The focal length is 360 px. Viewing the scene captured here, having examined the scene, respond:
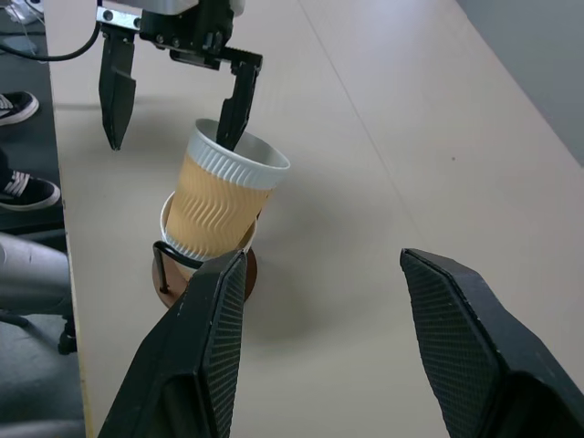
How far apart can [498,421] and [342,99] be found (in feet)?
1.722

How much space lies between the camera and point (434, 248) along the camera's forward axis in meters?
0.454

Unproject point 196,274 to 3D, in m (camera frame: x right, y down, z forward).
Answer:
(-0.020, 0.013, 0.082)

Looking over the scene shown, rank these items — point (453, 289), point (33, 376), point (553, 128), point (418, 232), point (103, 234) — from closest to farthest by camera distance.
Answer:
point (453, 289) → point (103, 234) → point (418, 232) → point (553, 128) → point (33, 376)

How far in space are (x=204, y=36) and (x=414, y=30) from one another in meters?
0.598

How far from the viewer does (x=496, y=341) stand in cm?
6.2

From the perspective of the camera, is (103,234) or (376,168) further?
(376,168)

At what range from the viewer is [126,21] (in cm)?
22.8

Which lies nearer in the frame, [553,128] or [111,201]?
[111,201]

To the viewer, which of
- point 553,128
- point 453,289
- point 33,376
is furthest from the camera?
point 33,376

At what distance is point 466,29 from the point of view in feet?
2.390

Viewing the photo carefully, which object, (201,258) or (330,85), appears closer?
(201,258)

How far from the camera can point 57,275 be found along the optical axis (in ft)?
1.669

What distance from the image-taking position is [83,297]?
33.2cm

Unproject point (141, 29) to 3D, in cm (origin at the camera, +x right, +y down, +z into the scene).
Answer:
(-9.2, -12.0, 22.6)

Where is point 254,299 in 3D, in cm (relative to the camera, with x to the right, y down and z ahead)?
(-3.3, 8.2, 36.6)

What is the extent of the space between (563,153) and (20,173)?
1367mm

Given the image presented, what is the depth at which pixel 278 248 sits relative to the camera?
0.397 metres

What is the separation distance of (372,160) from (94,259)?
36.2cm

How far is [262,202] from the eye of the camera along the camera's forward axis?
0.849ft

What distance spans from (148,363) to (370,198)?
0.429 meters

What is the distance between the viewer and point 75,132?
40.7cm
